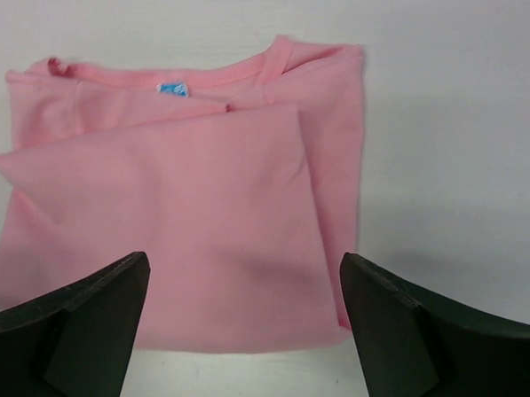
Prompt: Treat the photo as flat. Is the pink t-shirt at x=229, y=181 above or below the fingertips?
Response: In the photo, the pink t-shirt at x=229, y=181 is above the fingertips.

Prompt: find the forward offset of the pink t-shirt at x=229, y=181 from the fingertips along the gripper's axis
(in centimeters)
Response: 9.6 cm or so.

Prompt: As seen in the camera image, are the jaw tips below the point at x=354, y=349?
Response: No.

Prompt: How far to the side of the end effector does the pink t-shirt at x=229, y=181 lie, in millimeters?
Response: It comes to 10 mm left.

